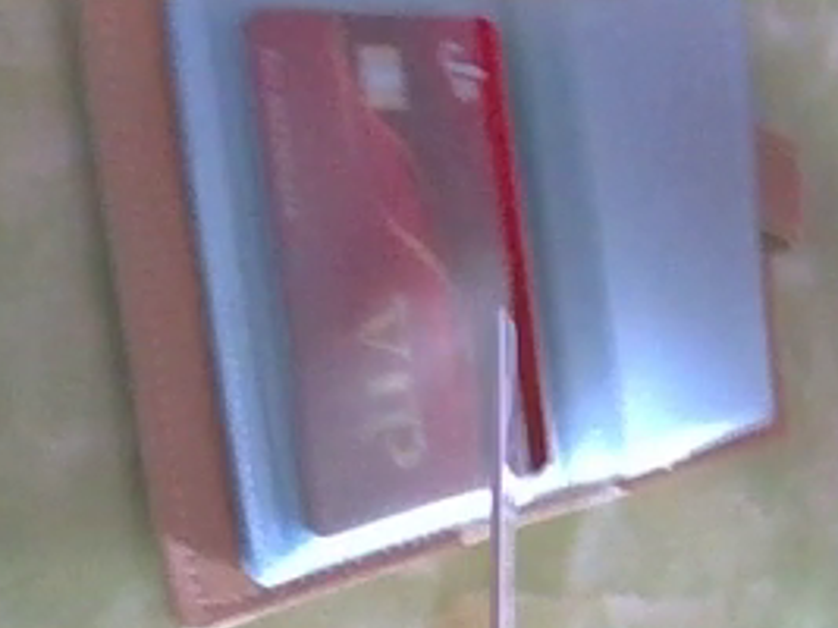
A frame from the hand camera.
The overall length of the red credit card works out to 8.3 cm.
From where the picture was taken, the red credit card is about 21.1 cm away.
